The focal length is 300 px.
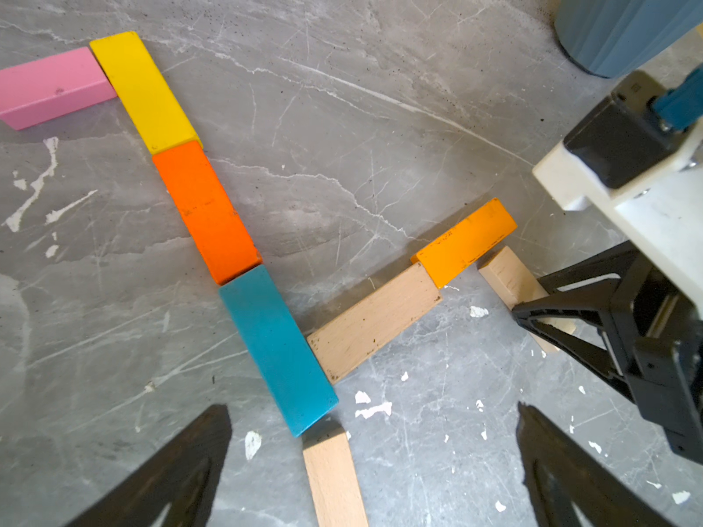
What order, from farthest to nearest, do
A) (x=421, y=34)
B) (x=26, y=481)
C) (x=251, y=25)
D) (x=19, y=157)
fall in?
1. (x=421, y=34)
2. (x=251, y=25)
3. (x=19, y=157)
4. (x=26, y=481)

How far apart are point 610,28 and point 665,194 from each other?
0.269m

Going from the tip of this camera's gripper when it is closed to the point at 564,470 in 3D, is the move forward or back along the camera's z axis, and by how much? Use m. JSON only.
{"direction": "back", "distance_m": 0.027}

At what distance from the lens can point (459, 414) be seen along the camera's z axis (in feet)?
0.632

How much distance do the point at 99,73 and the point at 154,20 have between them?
7.1 cm

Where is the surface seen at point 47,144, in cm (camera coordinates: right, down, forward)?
(-19.2, -7.1, 19.6)

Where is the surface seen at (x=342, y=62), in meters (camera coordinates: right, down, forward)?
(-0.008, -0.165, 0.255)

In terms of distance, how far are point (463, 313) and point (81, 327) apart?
0.235 m

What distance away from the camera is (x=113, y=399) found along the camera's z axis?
167 millimetres

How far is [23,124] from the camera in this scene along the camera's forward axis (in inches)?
7.62

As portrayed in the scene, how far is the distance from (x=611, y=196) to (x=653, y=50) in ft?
0.991

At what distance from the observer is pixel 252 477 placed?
168mm

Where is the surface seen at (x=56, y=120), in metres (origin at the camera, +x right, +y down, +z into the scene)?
(-0.191, -0.087, 0.201)

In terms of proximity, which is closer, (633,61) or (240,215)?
(240,215)

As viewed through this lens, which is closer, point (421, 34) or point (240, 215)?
point (240, 215)

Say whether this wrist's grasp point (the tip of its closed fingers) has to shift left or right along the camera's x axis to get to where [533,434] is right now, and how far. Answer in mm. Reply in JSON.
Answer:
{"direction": "right", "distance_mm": 47}

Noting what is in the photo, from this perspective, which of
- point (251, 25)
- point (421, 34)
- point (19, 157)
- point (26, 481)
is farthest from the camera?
point (421, 34)

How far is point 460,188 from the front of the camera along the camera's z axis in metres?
0.241

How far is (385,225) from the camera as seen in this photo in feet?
0.724

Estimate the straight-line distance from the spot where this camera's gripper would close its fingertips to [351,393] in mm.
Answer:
95

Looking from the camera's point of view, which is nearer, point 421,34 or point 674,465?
point 674,465

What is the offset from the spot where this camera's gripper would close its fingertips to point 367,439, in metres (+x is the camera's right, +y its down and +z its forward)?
(0.005, 0.052, 0.085)

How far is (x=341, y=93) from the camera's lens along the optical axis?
246 mm

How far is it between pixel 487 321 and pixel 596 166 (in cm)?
12.7

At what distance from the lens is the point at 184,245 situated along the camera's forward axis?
19.3 centimetres

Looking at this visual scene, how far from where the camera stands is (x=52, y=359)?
16.8 centimetres

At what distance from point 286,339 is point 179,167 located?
12.2 centimetres
